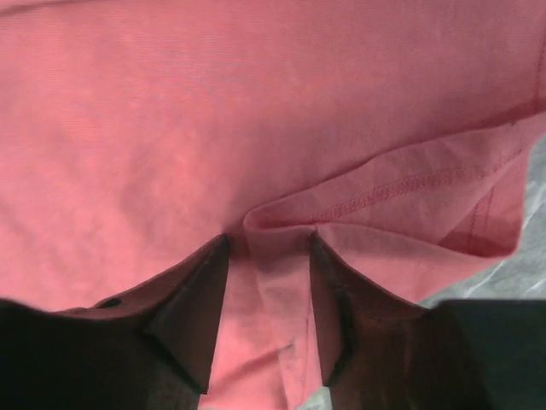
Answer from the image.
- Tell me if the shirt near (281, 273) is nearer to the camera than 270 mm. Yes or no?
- Yes
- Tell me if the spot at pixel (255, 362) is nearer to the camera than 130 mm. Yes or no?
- No
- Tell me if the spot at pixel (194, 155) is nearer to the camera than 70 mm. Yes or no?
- No
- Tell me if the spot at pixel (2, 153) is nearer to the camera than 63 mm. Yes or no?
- No
